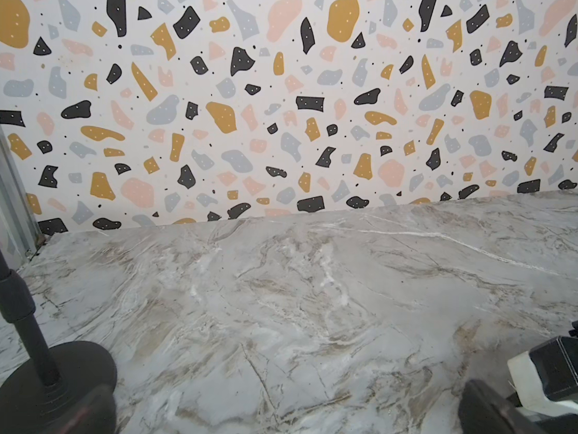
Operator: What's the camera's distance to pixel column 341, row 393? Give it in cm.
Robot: About 38.0 cm.
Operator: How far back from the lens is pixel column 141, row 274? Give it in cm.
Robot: Approximately 54.4 cm.
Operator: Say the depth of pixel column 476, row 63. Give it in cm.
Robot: Around 64.1 cm.
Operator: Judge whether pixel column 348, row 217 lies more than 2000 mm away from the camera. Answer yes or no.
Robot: no
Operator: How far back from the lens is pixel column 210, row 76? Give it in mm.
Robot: Estimated at 578 mm.
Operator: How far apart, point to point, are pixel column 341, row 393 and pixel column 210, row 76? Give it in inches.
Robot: ~19.0 in
